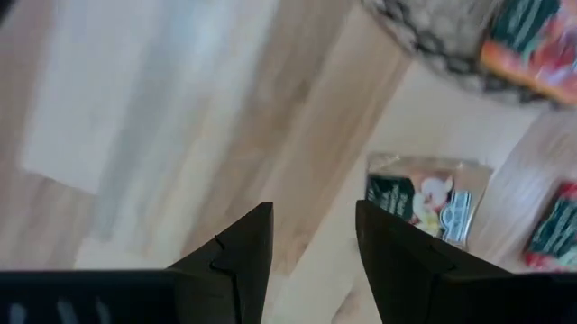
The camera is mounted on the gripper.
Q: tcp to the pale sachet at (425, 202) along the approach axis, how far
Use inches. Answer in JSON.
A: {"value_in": 3.2}
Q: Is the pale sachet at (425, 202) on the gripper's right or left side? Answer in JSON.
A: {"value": "right"}
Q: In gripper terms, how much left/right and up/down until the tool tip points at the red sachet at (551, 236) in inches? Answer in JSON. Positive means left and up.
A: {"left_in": -7.2, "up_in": -2.6}
